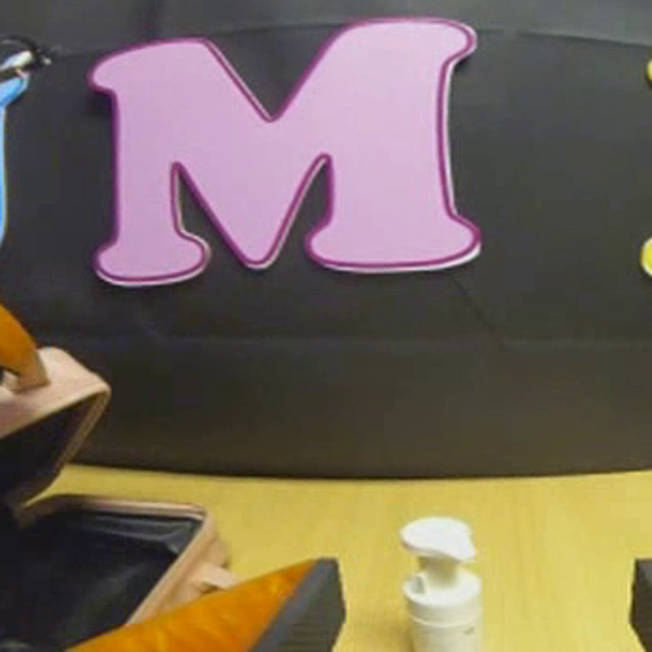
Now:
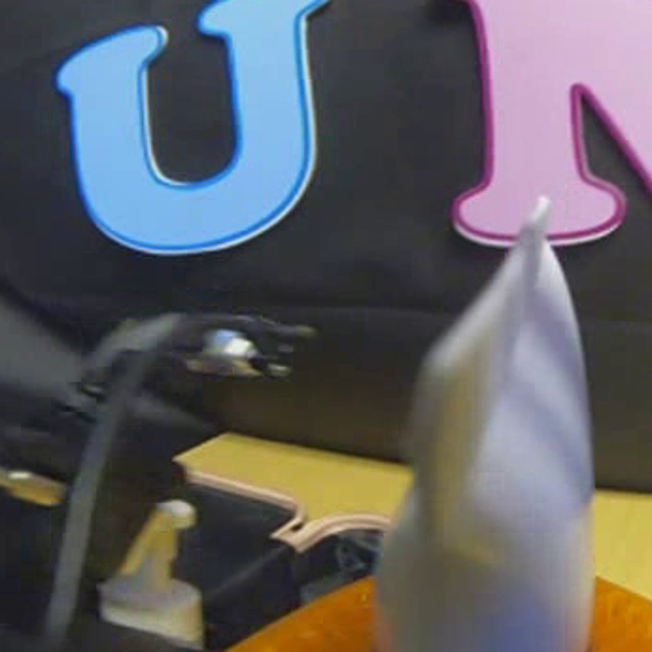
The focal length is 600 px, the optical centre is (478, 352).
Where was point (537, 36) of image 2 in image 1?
[154, 124]
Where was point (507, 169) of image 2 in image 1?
[128, 228]
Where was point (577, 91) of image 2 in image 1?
[175, 167]
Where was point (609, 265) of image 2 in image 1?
[204, 296]
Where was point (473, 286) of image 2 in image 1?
[115, 316]
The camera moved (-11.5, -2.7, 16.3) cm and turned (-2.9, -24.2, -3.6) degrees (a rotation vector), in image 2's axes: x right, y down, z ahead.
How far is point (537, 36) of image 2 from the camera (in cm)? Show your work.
In image 1: (154, 124)
Lens distortion: too large to triangulate
Estimated depth ≈ 37.6 cm
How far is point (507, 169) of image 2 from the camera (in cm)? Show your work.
In image 1: (128, 228)
Lens distortion: too large to triangulate
Estimated depth ≈ 41.7 cm
